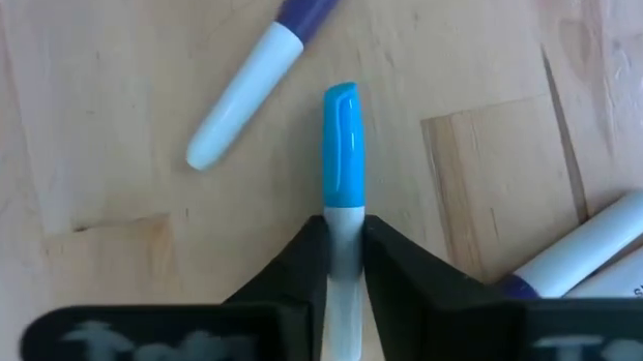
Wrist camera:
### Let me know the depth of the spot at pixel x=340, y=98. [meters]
Looks like 0.091 meters.

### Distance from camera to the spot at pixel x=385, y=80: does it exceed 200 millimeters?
Nope.

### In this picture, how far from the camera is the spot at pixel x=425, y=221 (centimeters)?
Roughly 10.2 centimeters from the viewpoint.

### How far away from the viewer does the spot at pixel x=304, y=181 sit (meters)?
About 0.102 meters from the camera.

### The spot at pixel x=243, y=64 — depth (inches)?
About 3.8 inches.

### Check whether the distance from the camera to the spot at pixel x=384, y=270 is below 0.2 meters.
Yep.

